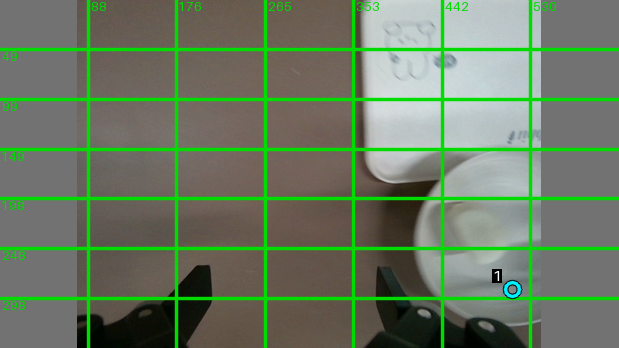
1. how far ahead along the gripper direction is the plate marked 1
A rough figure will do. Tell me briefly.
The approach-axis offset between the TCP and the plate marked 1 is 19 centimeters.
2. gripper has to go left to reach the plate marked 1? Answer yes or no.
no
